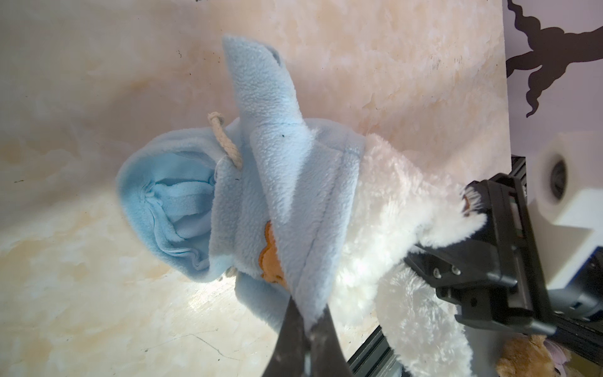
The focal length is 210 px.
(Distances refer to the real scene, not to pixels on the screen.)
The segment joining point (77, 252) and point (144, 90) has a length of 4.5in.
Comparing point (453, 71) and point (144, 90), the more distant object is point (453, 71).
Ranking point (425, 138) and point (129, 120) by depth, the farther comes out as point (425, 138).
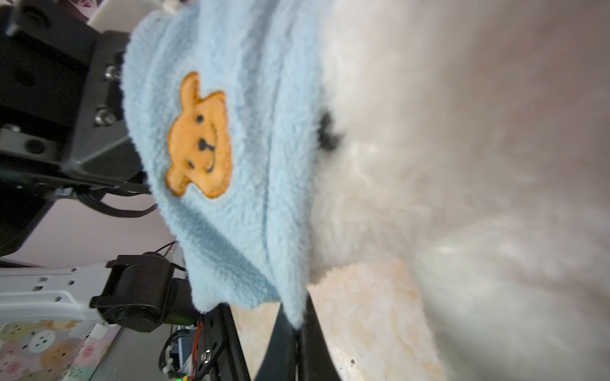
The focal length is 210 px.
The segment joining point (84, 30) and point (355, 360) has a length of 11.2in.
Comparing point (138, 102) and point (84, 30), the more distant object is point (84, 30).
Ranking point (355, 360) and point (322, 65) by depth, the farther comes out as point (355, 360).
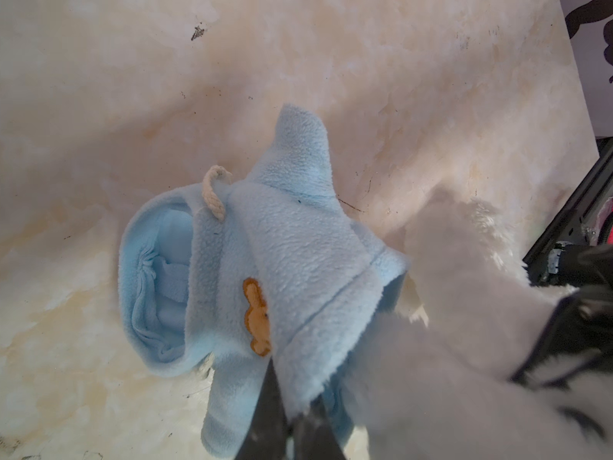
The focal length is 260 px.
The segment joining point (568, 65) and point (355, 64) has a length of 17.6in.
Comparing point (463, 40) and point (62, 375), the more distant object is point (463, 40).
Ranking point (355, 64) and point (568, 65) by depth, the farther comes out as point (568, 65).
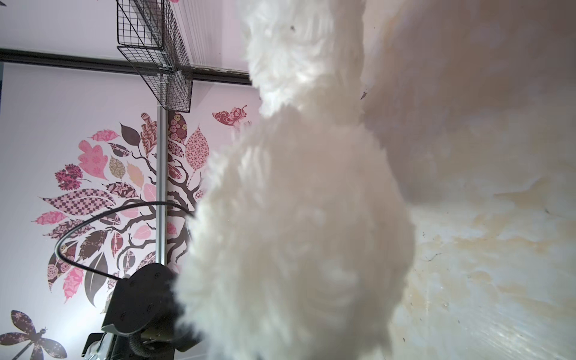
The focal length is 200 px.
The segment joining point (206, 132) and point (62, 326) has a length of 30.3in.
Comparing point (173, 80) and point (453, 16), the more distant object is point (173, 80).
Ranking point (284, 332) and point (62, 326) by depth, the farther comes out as point (62, 326).
